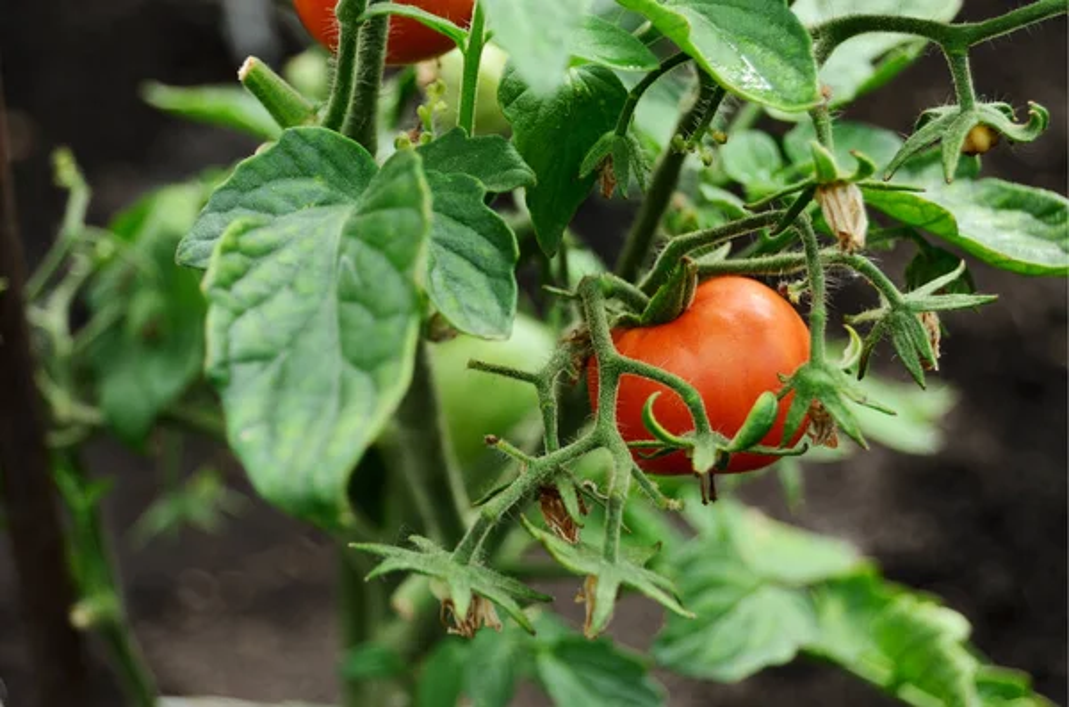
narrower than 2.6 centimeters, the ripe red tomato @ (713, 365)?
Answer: nope
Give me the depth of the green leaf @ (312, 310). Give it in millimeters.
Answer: around 407 millimeters
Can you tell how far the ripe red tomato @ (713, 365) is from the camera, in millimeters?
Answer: around 478 millimeters
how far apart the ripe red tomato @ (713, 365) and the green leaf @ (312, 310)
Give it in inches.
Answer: around 4.8 inches
